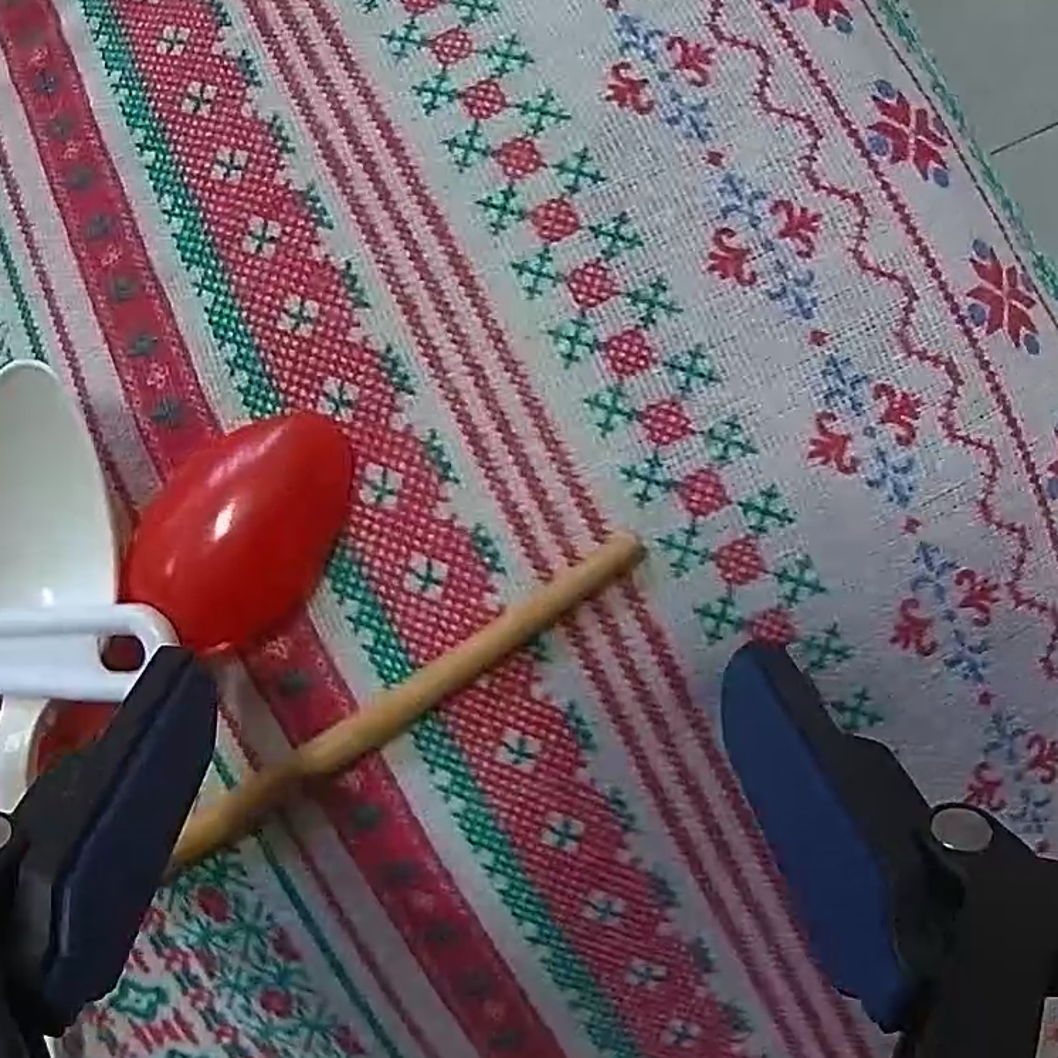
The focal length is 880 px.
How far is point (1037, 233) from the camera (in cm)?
40.2
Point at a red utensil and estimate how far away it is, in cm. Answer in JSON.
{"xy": [243, 525], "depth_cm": 12.7}
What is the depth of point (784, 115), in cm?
12.0
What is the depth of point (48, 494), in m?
0.131
